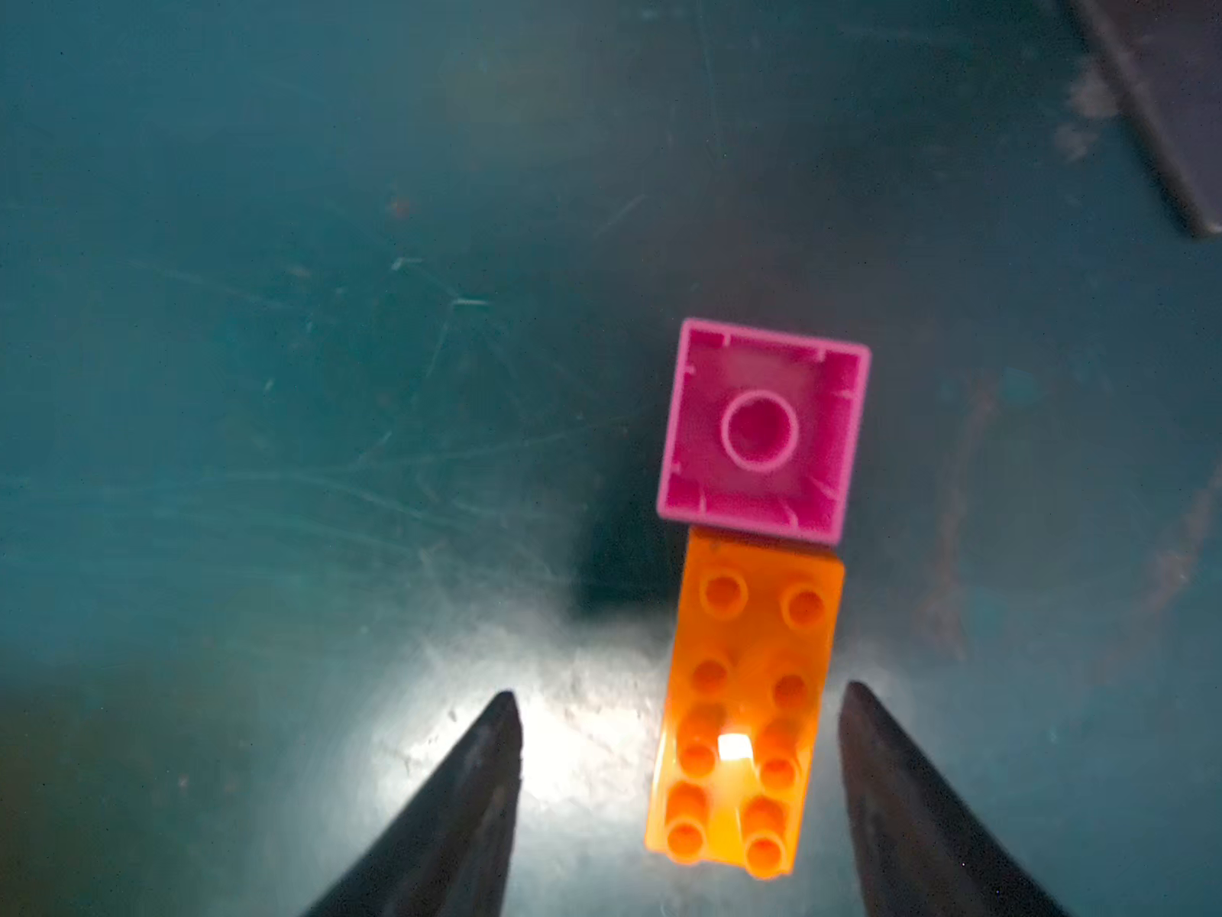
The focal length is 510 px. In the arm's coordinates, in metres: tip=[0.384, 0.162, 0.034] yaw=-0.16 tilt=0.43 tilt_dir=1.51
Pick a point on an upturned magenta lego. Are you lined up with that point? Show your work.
Upturned magenta lego: pixel (762, 432)
Going straight down, the gripper lands at: (665, 691)
Offset right in the picture ~ 0.017 m
Offset up in the picture ~ 0.049 m
Picture right, in the arm's axes = (cos(yaw), sin(yaw)) = (cos(-0.16), sin(-0.16)) = (0.987, -0.159)
Picture up, in the arm's axes = (-sin(yaw), cos(yaw)) = (0.159, 0.987)
Move = offset right * picture right + offset up * picture up = 0.017 * (0.987, -0.159) + 0.049 * (0.159, 0.987) = (0.025, 0.046) m
Target = tip + move = (0.384, 0.162) + (0.025, 0.046) = (0.409, 0.208) m
Length of the move = sqrt(0.025**2 + 0.046**2) = 0.052 m
Lined up (within 0.02 m)? 0.052 >= 0.02, so no
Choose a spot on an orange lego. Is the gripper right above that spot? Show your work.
Orange lego: pixel (747, 708)
Going straight down, the gripper lands at: (665, 691)
Offset right in the picture ~ 0.017 m
Offset up in the picture ~ -0.002 m
Picture right, in the arm's axes = (cos(yaw), sin(yaw)) = (cos(-0.16), sin(-0.16)) = (0.987, -0.159)
Picture up, in the arm's axes = (-sin(yaw), cos(yaw)) = (0.159, 0.987)
Move = offset right * picture right + offset up * picture up = 0.017 * (0.987, -0.159) + (-0.002) * (0.159, 0.987) = (0.016, -0.005) m
Target = tip + move = (0.384, 0.162) + (0.016, -0.005) = (0.400, 0.157) m
Length of the move = sqrt(0.016**2 + (-0.005)**2) = 0.017 m
Lined up (within 0.02 m)? 0.017 < 0.02, so yes
